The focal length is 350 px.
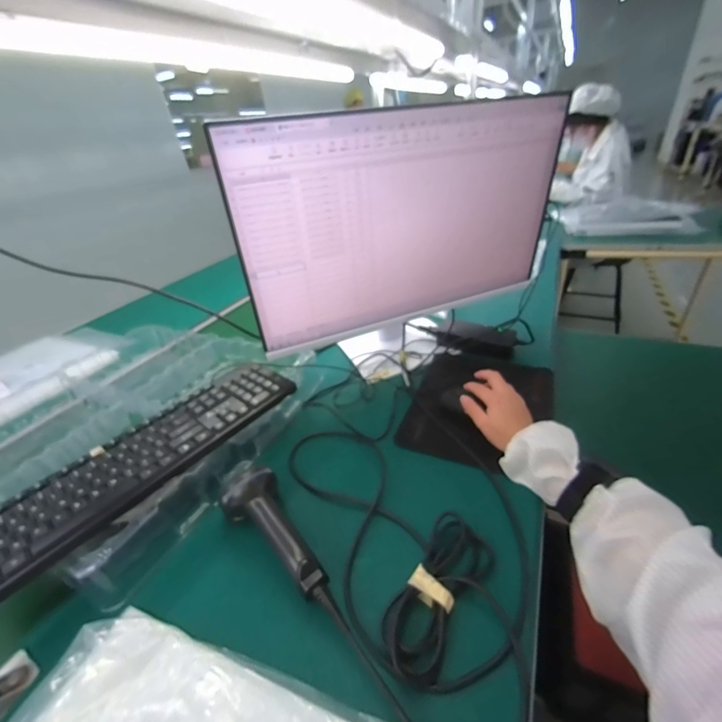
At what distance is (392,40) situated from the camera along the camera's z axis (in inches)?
59.30

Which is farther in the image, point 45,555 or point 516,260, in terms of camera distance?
point 516,260

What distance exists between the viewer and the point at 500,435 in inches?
18.28

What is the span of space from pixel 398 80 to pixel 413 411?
71.62 inches

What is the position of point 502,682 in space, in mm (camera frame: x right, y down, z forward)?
(116, 264, 288)

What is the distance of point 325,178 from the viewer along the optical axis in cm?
46.2

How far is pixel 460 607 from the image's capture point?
332 mm

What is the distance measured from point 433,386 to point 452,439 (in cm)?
11.9

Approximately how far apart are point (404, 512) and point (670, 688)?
24.6 centimetres

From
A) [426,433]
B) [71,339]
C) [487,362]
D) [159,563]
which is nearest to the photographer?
[159,563]

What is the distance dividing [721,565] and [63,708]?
550 millimetres

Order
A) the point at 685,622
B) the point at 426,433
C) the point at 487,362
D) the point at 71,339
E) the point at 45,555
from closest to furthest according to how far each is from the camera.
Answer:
1. the point at 685,622
2. the point at 45,555
3. the point at 426,433
4. the point at 487,362
5. the point at 71,339

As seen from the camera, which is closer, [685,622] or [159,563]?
[685,622]

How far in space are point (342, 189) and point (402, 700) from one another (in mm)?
545

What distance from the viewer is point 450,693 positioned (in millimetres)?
286

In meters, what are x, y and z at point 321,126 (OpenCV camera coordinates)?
(-0.049, -0.290, 0.434)

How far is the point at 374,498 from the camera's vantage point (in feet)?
1.428

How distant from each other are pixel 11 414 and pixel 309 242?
0.675 meters

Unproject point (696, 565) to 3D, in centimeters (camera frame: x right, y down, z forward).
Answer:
(27.4, 16.7, 28.7)

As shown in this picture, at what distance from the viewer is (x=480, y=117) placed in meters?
0.508

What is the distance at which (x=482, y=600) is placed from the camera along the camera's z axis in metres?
0.331

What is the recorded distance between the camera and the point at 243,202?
43.8 cm

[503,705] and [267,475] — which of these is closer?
[503,705]
